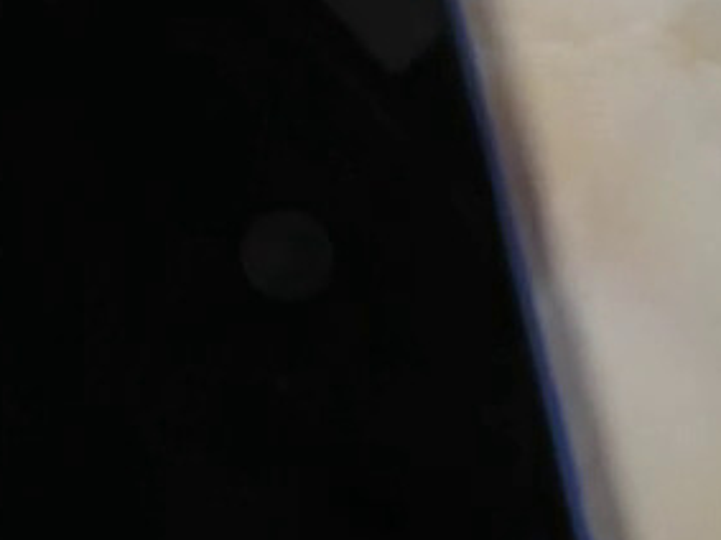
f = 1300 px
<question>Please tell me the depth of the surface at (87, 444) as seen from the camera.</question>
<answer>Roughly 12.0 centimeters.</answer>
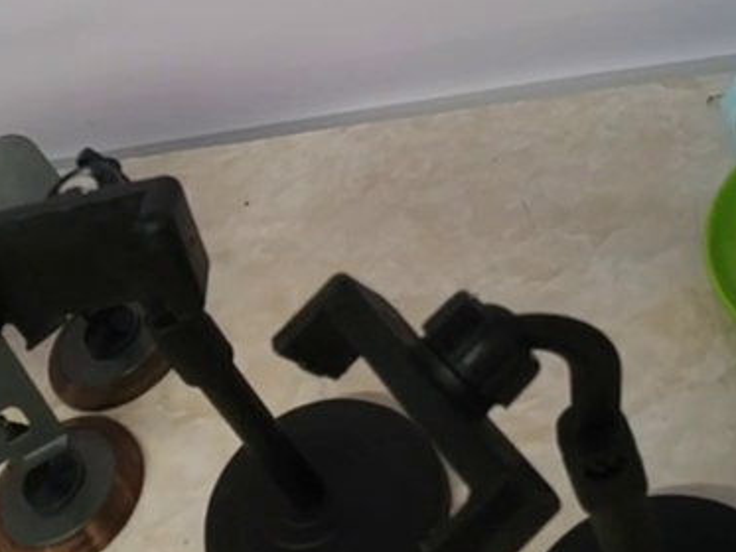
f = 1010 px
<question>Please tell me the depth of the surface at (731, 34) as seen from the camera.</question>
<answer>Roughly 56.0 centimeters.</answer>
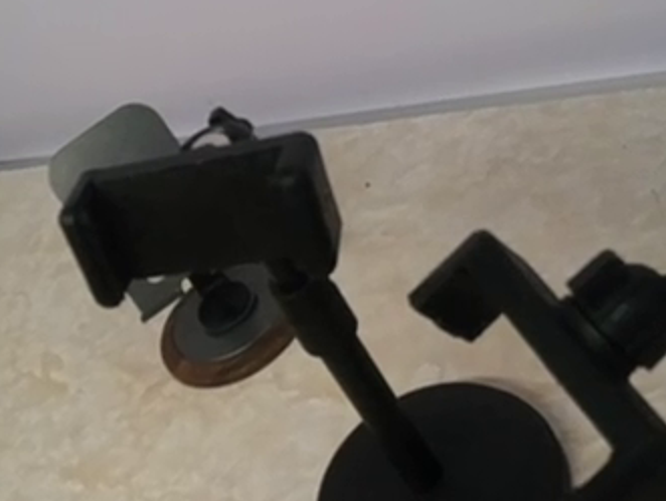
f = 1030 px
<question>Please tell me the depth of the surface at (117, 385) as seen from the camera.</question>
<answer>Roughly 59.2 centimeters.</answer>
